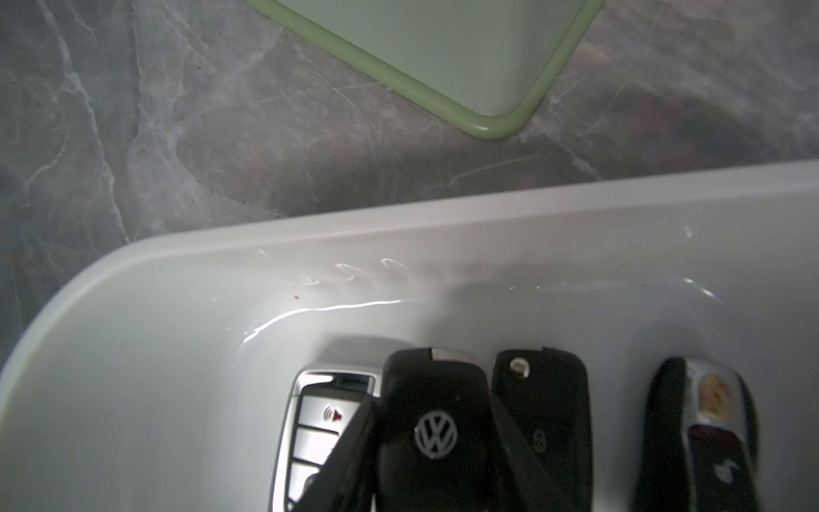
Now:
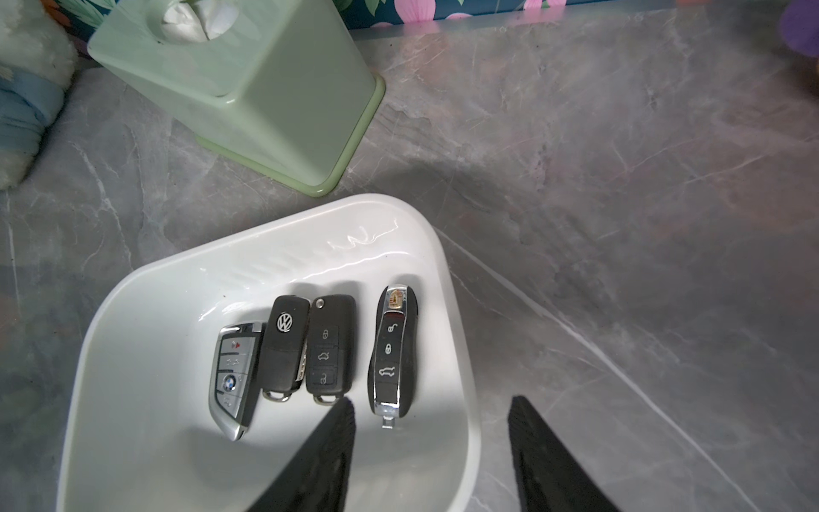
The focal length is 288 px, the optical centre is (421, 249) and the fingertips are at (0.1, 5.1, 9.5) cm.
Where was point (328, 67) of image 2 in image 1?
out of view
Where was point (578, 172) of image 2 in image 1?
out of view
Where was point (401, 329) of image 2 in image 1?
[748, 476]
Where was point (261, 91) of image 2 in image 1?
out of view
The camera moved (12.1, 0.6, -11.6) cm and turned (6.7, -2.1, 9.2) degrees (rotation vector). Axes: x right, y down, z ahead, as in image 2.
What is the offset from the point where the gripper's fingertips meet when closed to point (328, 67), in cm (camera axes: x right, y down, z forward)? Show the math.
In image 1: out of view, so can't triangulate
Depth by eye ≈ 21.3 cm
Right of the camera ≈ -6.9 cm
Down from the camera ≈ -12.6 cm
From the fingertips = (right, down, depth) − fingertips = (-6.9, -12.6, 21.3) − (0.1, 5.1, 9.5) = (-7.0, -17.7, 11.8) cm
Between the fingers? no
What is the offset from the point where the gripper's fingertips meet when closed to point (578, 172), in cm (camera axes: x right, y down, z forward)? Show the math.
In image 1: out of view, so can't triangulate
Depth by eye ≈ 21.1 cm
Right of the camera ≈ 11.5 cm
Down from the camera ≈ -5.3 cm
From the fingertips = (right, down, depth) − fingertips = (11.5, -5.3, 21.1) − (0.1, 5.1, 9.5) = (11.4, -10.4, 11.6) cm
Between the fingers? no
